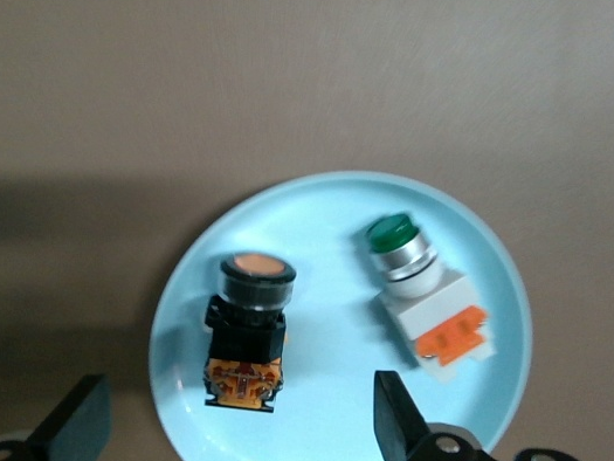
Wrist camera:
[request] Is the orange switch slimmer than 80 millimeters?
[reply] Yes.
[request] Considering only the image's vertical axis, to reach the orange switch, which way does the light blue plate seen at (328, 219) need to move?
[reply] Down.
